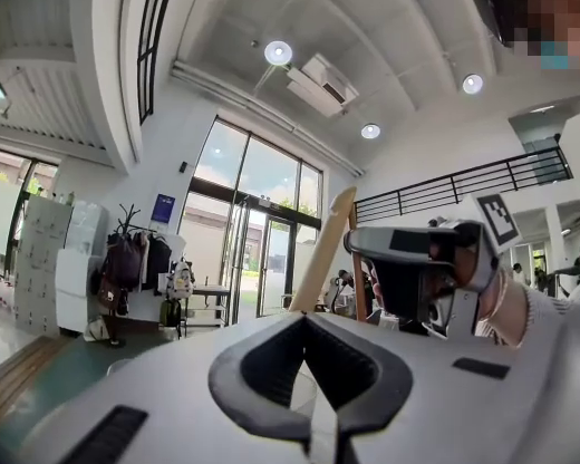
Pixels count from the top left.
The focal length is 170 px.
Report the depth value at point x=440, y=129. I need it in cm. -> 338
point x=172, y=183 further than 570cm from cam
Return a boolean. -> False
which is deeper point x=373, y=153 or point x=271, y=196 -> point x=373, y=153
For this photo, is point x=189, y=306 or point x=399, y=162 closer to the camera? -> point x=189, y=306
